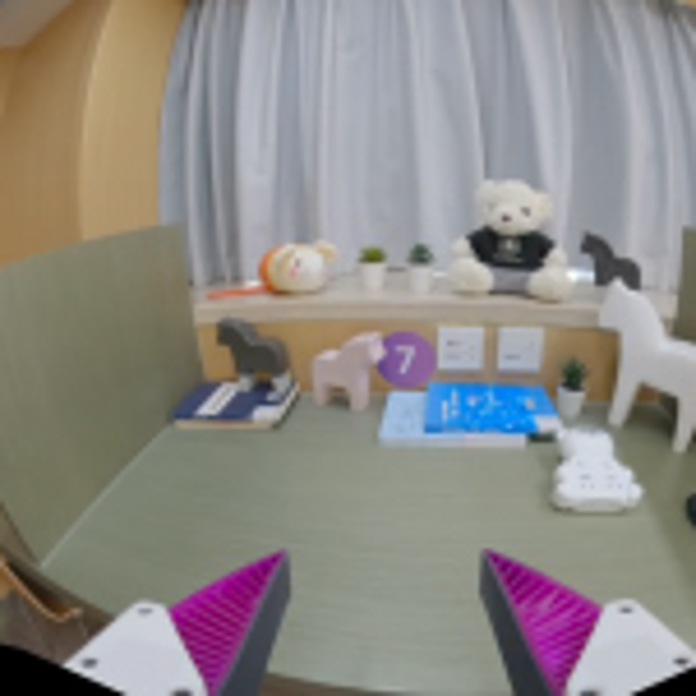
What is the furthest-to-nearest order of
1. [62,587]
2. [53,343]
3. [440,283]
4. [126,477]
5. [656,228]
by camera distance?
[656,228]
[440,283]
[126,477]
[53,343]
[62,587]

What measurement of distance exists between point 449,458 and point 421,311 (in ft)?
0.946

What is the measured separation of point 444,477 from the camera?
54.9 cm

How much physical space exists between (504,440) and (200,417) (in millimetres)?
558

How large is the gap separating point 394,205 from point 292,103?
452 millimetres

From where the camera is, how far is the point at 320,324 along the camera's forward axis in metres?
0.808

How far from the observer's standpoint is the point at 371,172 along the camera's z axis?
1.161 meters

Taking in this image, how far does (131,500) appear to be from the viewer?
541mm

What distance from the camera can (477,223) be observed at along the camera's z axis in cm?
107.3

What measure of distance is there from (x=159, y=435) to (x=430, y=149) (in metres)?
0.984

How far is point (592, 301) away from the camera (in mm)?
699

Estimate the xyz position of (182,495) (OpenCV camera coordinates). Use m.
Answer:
(-0.258, 0.216, 0.549)

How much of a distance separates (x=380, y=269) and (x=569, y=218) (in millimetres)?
619

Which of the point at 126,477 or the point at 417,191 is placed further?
the point at 417,191

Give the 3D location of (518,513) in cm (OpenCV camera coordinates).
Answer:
(21.9, 21.0, 45.4)

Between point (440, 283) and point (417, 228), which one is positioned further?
point (417, 228)

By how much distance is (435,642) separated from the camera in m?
0.298

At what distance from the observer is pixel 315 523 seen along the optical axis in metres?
0.482

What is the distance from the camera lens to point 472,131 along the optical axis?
0.977m

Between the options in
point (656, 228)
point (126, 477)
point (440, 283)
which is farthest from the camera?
point (656, 228)

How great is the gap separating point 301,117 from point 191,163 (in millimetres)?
388

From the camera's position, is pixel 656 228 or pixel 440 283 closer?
pixel 440 283

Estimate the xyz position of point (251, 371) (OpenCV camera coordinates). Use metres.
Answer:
(-0.194, 0.043, 0.794)
